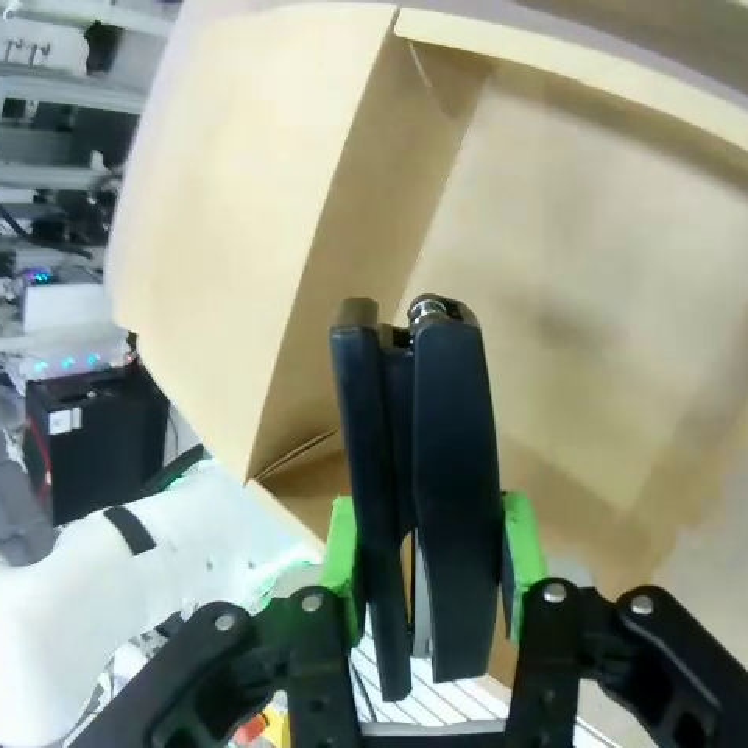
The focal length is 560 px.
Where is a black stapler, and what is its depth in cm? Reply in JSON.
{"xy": [433, 421], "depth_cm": 11.9}
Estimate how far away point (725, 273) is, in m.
0.21
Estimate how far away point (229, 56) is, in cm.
28.0
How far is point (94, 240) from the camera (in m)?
1.92
